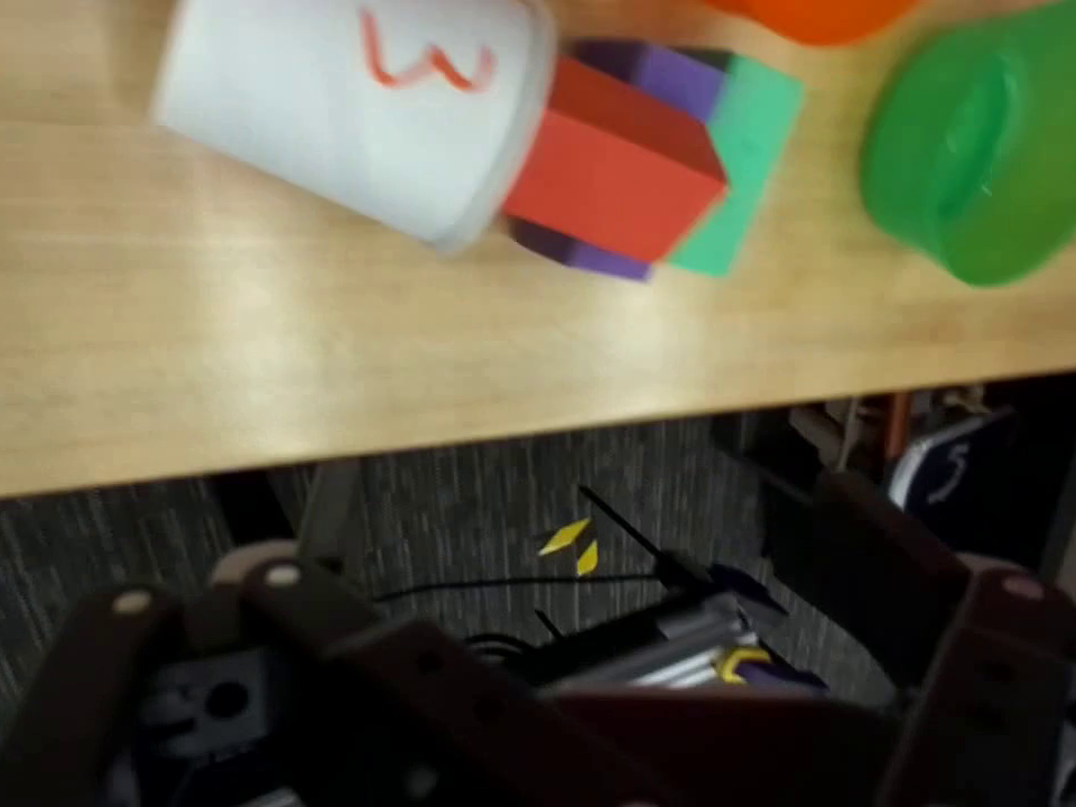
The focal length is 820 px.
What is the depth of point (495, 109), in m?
0.20
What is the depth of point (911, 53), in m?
0.35
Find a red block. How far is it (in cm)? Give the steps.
Pixel: (622, 175)
Edges: (595, 246), (652, 97)
Size in pixels = √((652 − 595)² + (246 − 97)²) = 160 px
Physical size ≈ 4.8 cm
Distance = focal length × physical size / size in pixels = 820 × 4.8 / 160 = 24.6 cm
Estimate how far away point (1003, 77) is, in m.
0.37
